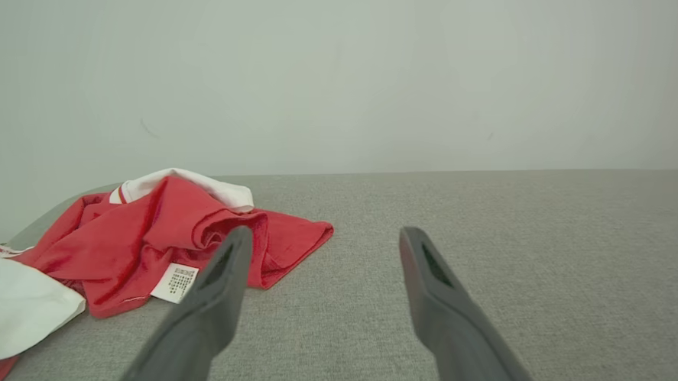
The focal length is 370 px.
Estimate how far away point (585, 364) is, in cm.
20.6
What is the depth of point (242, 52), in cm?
55.8
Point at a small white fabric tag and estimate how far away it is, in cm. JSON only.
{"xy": [166, 287], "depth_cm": 25.3}
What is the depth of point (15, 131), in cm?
59.5
